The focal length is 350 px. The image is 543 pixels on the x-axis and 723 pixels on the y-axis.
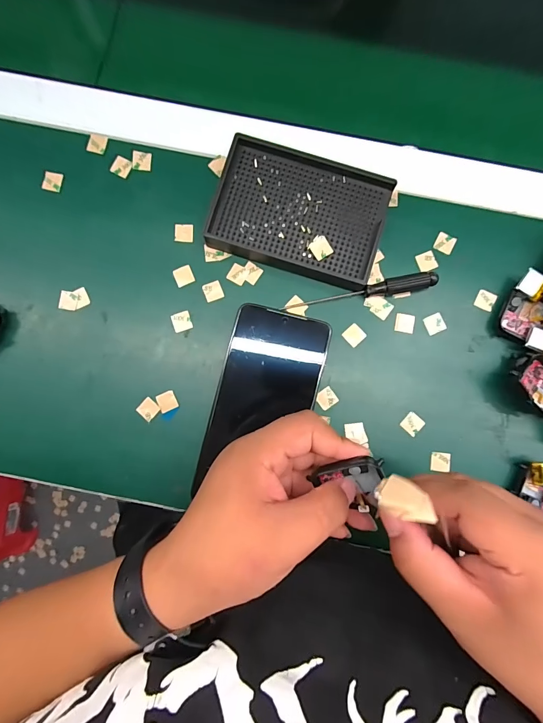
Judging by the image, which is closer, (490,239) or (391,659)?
(391,659)

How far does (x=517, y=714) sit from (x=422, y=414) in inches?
7.06

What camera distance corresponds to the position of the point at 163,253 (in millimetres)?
302

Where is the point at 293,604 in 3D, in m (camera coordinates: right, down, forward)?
(0.014, 0.156, 0.228)

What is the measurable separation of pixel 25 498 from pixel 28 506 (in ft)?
0.102

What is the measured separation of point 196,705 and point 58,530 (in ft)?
3.345

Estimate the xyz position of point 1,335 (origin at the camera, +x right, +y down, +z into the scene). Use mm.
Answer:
(-226, -22, 297)

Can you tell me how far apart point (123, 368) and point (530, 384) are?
1.059 feet

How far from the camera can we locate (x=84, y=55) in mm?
328

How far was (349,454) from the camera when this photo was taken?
214mm

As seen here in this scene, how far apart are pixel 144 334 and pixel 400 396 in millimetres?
221

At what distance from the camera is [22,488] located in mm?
911

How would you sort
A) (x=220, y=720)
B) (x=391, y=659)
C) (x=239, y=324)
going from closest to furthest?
1. (x=220, y=720)
2. (x=391, y=659)
3. (x=239, y=324)

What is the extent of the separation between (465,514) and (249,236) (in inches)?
9.50

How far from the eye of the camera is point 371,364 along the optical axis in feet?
0.978

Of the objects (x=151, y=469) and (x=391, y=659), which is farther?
(x=151, y=469)

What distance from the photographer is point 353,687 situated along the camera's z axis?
198 mm

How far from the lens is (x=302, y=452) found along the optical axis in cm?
20.7

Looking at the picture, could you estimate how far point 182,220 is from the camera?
0.306m

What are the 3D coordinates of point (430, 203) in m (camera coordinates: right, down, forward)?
(0.138, -0.137, 0.307)

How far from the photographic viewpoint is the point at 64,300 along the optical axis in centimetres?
29.9

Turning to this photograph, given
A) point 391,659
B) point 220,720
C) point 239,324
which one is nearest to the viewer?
point 220,720

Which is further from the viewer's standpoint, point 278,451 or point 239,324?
point 239,324
